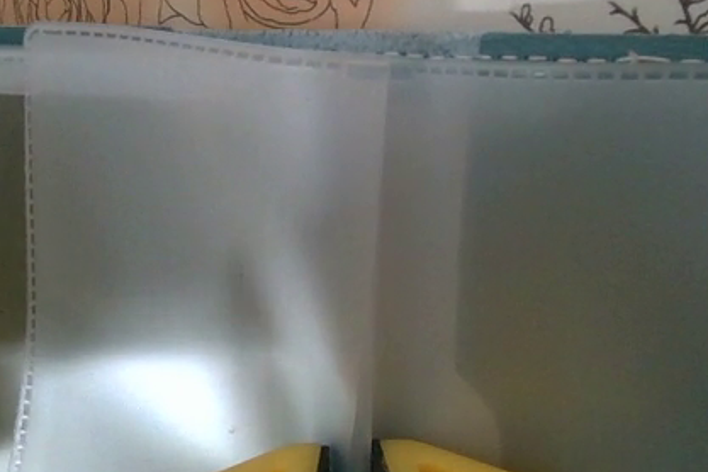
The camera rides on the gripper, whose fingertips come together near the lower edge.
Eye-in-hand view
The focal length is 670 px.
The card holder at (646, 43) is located 67 millimeters from the end effector's fingertips.
